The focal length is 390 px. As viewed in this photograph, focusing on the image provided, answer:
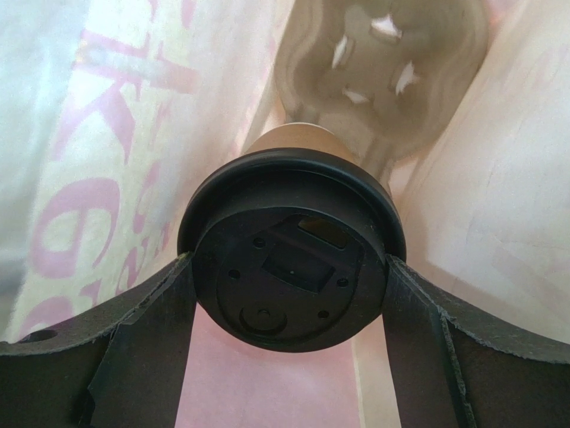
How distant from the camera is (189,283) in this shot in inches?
5.19

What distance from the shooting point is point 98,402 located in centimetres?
7.1

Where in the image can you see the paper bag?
(550, 178)

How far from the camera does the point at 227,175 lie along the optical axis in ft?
0.451

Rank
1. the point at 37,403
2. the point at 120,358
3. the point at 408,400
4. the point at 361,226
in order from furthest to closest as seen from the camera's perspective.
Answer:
the point at 361,226, the point at 408,400, the point at 120,358, the point at 37,403

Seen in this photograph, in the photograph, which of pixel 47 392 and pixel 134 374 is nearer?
pixel 47 392

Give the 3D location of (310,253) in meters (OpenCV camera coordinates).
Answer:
(0.009, 0.014, 0.138)

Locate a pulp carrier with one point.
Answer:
(381, 54)

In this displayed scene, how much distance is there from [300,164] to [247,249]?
3.5 cm

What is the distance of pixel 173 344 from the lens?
0.374 ft

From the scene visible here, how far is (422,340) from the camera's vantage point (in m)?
0.099

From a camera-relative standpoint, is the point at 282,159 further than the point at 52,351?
Yes

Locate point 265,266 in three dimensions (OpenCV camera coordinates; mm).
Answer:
(-7, 19, 142)

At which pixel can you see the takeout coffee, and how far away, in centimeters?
(293,223), 13.2 centimeters

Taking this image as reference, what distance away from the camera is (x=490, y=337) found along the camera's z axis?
7.3 centimetres

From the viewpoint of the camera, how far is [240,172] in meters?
0.137

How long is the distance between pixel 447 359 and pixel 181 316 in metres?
0.078

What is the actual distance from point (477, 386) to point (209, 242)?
0.093 m

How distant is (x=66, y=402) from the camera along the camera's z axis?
0.061 m

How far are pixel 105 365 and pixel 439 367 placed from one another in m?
0.072
